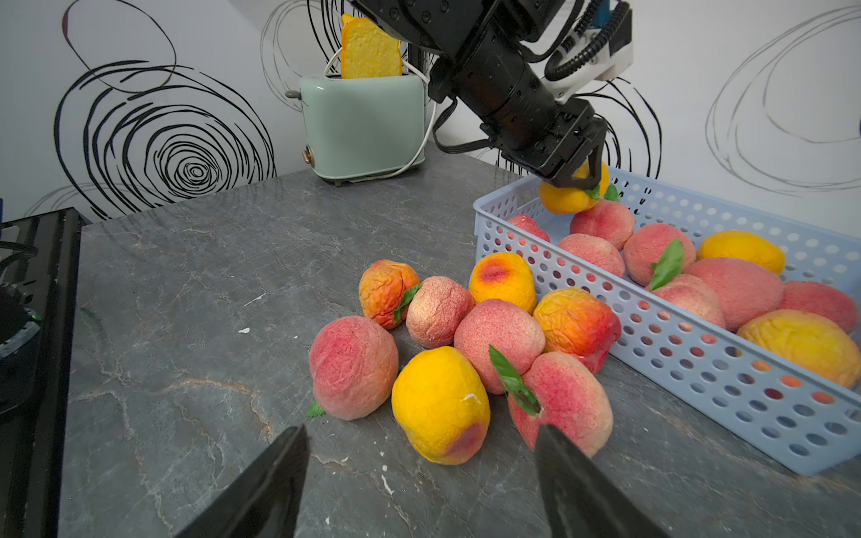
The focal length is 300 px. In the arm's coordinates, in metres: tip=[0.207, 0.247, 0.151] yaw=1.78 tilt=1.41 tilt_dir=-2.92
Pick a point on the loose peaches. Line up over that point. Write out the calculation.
Loose peaches: at (499, 342)
Where the gripper would land: below the image
Error right in the image ≈ 0.055 m
Error up in the image ≈ 0.107 m
Image right, in the arm's axes = (cos(yaw), sin(yaw)) = (cos(1.78), sin(1.78)) = (-0.208, 0.978)
Image up, in the arm's axes = (-sin(yaw), cos(yaw)) = (-0.978, -0.208)
Move = error right × image right + error up × image up = 0.055 × (-0.208, 0.978) + 0.107 × (-0.978, -0.208) = (-0.116, 0.032) m
Target = tip + move = (0.207, 0.247) + (-0.116, 0.032) = (0.091, 0.279) m
Length of the move = √((-0.116)² + 0.032²) = 0.120 m
Lined up before the move (within 0.02 m)? 0.120 ≥ 0.02, so no
